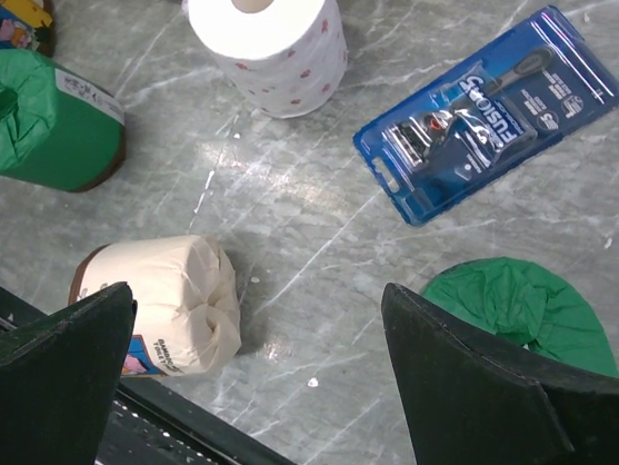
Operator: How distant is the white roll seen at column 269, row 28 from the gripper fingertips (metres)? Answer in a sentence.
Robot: I'd put it at 0.232 m.
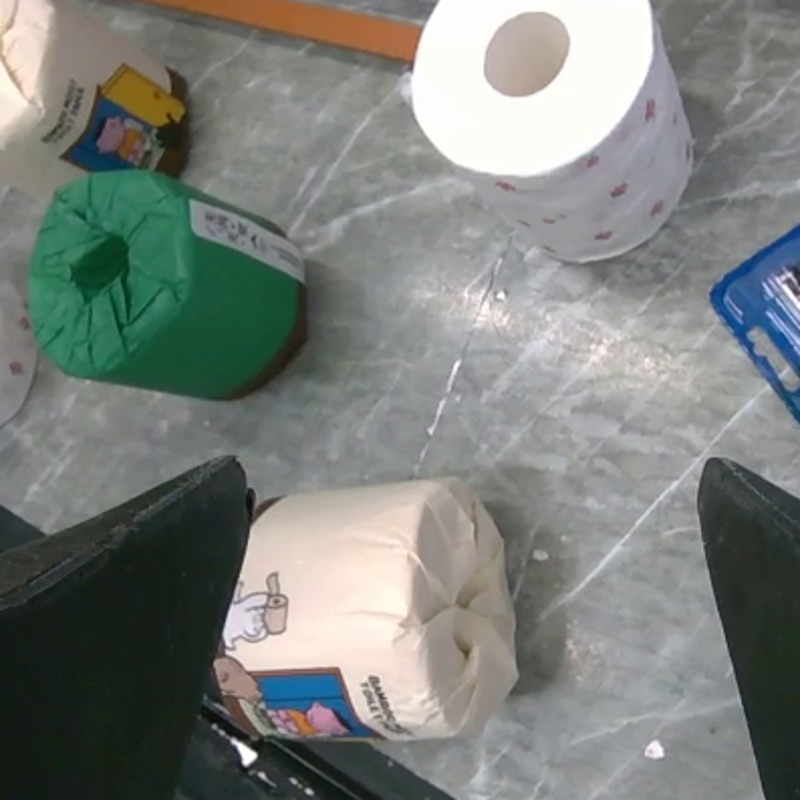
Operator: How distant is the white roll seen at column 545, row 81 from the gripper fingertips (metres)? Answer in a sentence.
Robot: I'd put it at 0.237 m.
